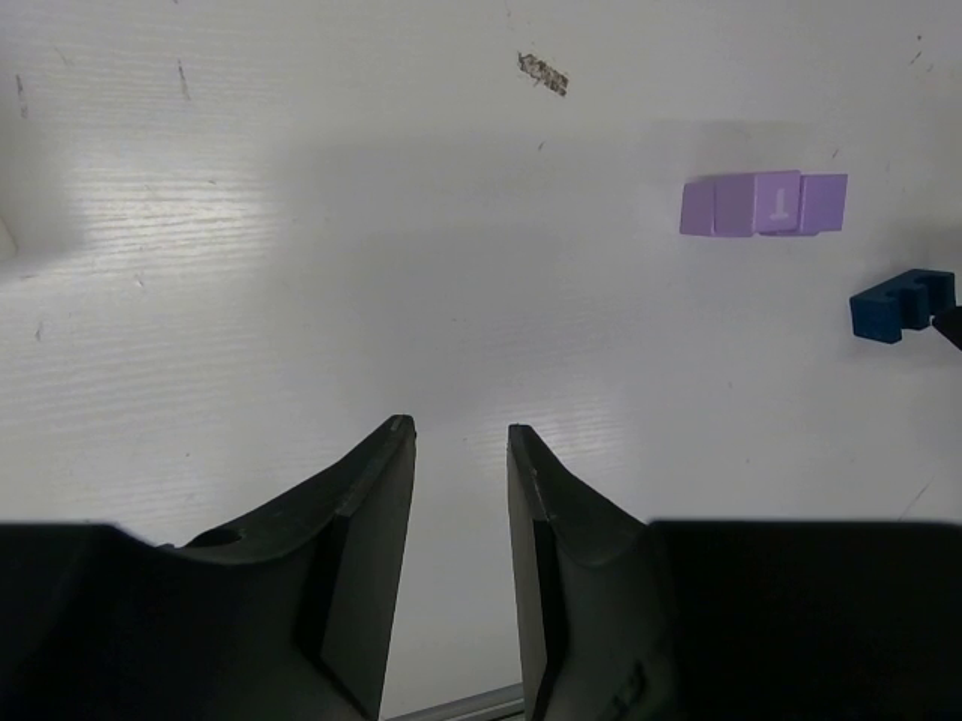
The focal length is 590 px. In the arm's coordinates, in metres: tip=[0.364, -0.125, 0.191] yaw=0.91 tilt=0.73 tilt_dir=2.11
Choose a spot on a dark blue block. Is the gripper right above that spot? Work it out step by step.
Dark blue block: at (904, 301)
Where the gripper would land: (368, 330)
Gap right in the picture ~ 0.355 m
Gap up in the picture ~ 0.008 m
Picture right, in the arm's axes = (cos(yaw), sin(yaw)) = (cos(0.91), sin(0.91)) = (0.614, 0.790)
Picture up, in the arm's axes = (-sin(yaw), cos(yaw)) = (-0.790, 0.614)
Move = gap right * picture right + gap up * picture up = 0.355 * (0.614, 0.790) + 0.008 * (-0.790, 0.614) = (0.212, 0.285) m
Goal = tip + move = (0.364, -0.125) + (0.212, 0.285) = (0.576, 0.160) m
Distance to move = sqrt(0.212**2 + 0.285**2) = 0.355 m
Lined up (within 0.02 m)? 0.355 >= 0.02, so no
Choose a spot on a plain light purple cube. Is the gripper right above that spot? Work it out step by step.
Plain light purple cube: at (753, 202)
Where the gripper would land: (368, 330)
Gap right in the picture ~ 0.187 m
Gap up in the picture ~ 0.067 m
Picture right, in the arm's axes = (cos(yaw), sin(yaw)) = (cos(0.91), sin(0.91)) = (0.614, 0.790)
Picture up, in the arm's axes = (-sin(yaw), cos(yaw)) = (-0.790, 0.614)
Move = gap right * picture right + gap up * picture up = 0.187 * (0.614, 0.790) + 0.067 * (-0.790, 0.614) = (0.062, 0.189) m
Goal = tip + move = (0.364, -0.125) + (0.062, 0.189) = (0.426, 0.064) m
Distance to move = sqrt(0.062**2 + 0.189**2) = 0.199 m
Lined up (within 0.02 m)? 0.199 >= 0.02, so no
